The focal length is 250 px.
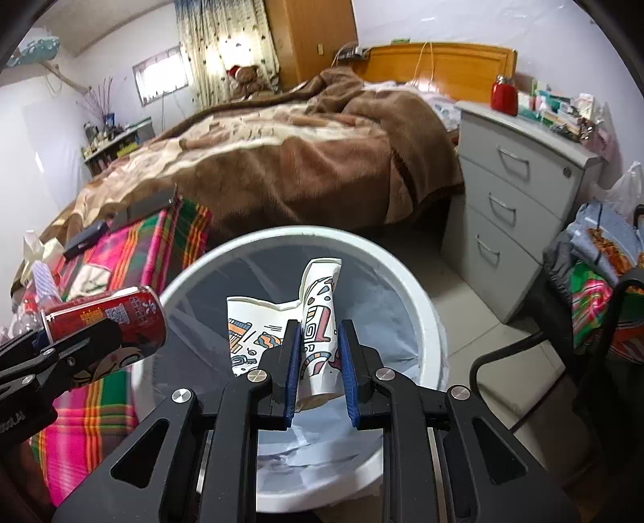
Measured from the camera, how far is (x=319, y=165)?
580 mm

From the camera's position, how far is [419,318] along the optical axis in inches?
6.09

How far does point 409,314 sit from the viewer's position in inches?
6.67

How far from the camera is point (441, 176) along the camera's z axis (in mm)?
600

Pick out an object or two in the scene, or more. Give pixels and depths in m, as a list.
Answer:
- bin (418, 305): 0.161 m

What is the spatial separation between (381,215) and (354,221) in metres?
0.079

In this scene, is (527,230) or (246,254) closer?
(246,254)

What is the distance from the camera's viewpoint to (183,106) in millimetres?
1895

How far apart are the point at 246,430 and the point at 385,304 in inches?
6.71

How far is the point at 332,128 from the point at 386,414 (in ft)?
2.637

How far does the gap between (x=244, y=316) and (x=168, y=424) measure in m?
0.098

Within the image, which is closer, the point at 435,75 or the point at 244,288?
the point at 244,288

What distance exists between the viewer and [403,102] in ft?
1.820

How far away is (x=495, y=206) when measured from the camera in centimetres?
52.4

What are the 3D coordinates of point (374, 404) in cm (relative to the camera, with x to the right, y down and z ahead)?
(1.9, 4.3, 6.8)

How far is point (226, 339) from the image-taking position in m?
0.269

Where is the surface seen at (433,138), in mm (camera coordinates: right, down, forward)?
(319, -348, 549)

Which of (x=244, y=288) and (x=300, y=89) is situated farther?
(x=300, y=89)
